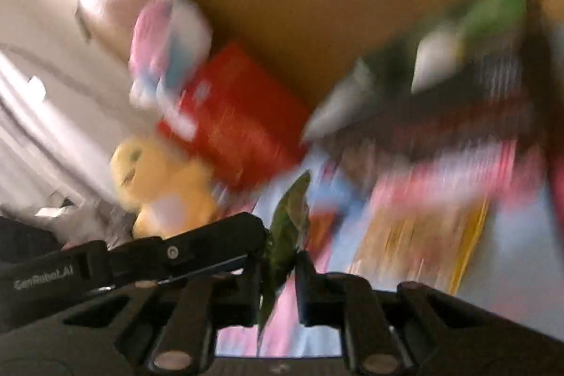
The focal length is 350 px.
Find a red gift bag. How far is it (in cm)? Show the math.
Pixel: (238, 129)
Edges: (191, 81), (293, 165)
Apparent size = √((293 - 191)² + (165 - 81)²) = 132 px
Real size ≈ 18.6 cm
Distance = focal length · real size / apparent size = 350 · 18.6 / 132 = 49.3 cm
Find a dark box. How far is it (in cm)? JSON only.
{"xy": [450, 96], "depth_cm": 16.9}
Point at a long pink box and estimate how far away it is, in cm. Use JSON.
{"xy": [450, 176], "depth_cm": 19.6}
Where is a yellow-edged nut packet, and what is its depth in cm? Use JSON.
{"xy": [422, 236], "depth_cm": 19.1}
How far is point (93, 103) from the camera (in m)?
0.797
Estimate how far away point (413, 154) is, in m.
0.217
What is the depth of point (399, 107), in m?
0.197
